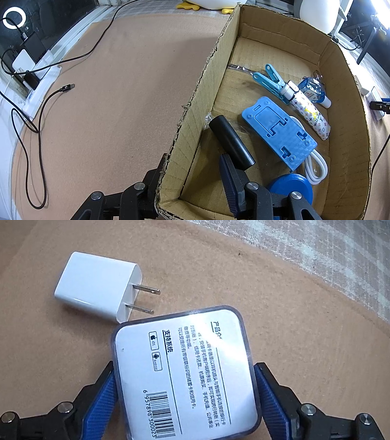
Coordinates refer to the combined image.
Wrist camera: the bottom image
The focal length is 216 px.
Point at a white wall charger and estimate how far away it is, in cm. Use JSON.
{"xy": [98, 290], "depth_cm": 11.3}
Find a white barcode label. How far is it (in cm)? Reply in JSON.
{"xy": [185, 376], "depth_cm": 9.4}
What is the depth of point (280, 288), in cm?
13.9
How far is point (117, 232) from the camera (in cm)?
15.1
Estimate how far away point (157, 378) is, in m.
0.094
